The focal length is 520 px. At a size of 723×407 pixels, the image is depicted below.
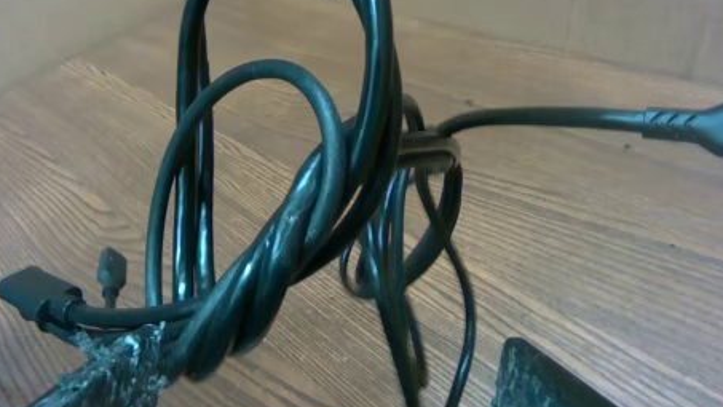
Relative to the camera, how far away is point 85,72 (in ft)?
2.76

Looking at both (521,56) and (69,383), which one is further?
(521,56)

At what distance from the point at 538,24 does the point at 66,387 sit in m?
0.73

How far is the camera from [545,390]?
76mm

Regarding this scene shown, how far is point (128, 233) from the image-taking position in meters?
0.54

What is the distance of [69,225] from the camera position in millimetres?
557

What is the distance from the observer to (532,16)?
0.69 metres

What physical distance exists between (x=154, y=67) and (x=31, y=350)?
51.9 centimetres

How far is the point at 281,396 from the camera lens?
15.20 inches

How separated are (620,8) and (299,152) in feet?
1.37

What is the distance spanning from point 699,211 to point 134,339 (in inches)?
19.94

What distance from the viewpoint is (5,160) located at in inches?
26.43

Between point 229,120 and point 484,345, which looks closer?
point 484,345

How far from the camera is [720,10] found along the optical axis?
55.0cm

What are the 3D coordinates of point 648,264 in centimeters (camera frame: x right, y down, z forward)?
(23.2, 4.8, 43.2)

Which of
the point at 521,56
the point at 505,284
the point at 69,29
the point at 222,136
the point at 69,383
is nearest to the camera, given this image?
the point at 69,383

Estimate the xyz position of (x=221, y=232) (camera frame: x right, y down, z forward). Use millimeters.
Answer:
(-143, 29, 521)

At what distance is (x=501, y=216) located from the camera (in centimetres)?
48.9

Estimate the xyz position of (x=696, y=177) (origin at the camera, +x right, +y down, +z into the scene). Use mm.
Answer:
(313, -25, 496)

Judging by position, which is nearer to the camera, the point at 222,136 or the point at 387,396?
the point at 387,396

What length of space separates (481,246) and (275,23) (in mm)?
607

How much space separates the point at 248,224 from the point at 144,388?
444 mm

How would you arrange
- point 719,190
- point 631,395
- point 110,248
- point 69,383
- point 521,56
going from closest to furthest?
1. point 69,383
2. point 631,395
3. point 719,190
4. point 110,248
5. point 521,56
